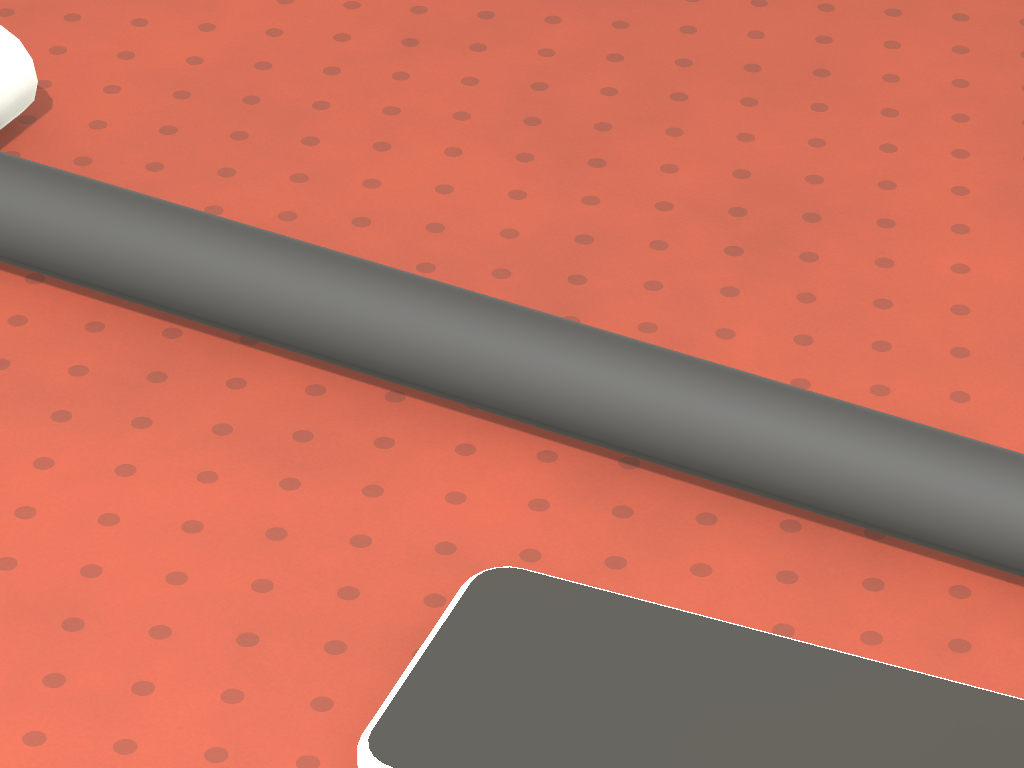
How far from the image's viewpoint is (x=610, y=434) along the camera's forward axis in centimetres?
75.9

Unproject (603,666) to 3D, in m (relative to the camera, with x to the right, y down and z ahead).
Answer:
(0.018, 0.057, 0.697)

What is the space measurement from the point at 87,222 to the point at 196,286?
0.032m

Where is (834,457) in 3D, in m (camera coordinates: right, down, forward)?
(0.068, 0.016, 0.737)

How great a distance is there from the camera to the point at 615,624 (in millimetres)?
708

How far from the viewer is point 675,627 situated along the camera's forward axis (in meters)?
0.708

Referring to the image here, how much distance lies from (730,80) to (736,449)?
0.626 feet

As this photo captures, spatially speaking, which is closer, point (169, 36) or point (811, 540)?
point (811, 540)

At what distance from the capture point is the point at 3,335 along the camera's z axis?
31.66 inches

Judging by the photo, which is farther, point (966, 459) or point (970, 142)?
point (970, 142)

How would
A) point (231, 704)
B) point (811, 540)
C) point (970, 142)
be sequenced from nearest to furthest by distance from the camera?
point (231, 704), point (811, 540), point (970, 142)

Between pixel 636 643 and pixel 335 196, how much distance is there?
196mm

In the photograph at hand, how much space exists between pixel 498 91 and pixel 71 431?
18.3 cm

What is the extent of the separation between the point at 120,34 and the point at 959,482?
30.1cm

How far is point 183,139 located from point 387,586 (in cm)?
19.1

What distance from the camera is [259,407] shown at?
0.783m

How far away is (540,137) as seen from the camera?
88.4cm

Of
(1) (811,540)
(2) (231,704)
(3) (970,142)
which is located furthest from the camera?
(3) (970,142)

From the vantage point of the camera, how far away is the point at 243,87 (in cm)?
90.2

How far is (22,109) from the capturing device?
34.46 inches

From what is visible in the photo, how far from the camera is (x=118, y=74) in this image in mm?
906

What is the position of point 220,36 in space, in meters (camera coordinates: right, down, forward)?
(-0.078, -0.092, 0.924)

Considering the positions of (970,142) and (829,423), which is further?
(970,142)
